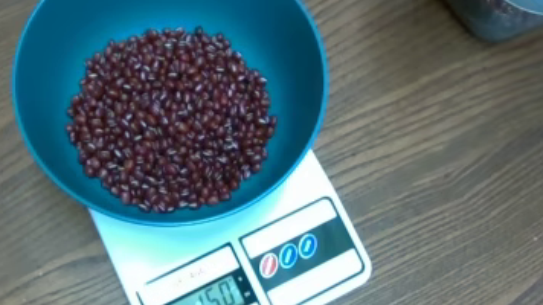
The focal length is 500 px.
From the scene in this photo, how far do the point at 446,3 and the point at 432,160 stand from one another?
13.8 centimetres

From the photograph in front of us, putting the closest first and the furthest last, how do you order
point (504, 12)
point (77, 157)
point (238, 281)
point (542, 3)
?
point (77, 157), point (238, 281), point (542, 3), point (504, 12)

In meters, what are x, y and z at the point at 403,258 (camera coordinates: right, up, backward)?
(0.090, -0.074, -0.356)

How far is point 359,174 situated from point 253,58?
0.376ft

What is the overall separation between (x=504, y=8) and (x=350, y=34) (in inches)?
4.15

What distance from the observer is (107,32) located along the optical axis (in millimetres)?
319

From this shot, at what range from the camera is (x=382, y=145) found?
1.258 feet

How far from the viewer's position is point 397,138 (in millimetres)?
388

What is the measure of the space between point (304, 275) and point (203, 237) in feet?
0.230

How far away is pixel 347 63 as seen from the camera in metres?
0.404

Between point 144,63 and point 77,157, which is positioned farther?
point 144,63

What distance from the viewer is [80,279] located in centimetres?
31.5

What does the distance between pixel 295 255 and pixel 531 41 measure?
26.7 centimetres

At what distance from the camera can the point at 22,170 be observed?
0.335m

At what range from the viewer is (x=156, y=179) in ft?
0.964

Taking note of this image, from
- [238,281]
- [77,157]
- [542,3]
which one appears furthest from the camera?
[542,3]

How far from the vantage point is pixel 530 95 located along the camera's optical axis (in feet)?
1.368

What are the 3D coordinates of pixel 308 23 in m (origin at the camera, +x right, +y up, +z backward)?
(0.019, 0.070, -0.286)

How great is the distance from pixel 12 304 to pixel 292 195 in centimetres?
20.0

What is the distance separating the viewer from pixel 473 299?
0.354 m

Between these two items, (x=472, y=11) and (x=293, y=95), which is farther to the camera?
(x=472, y=11)

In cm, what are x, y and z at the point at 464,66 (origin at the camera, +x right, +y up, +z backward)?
(14.8, 6.6, -41.8)

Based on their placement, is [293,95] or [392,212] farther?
[392,212]
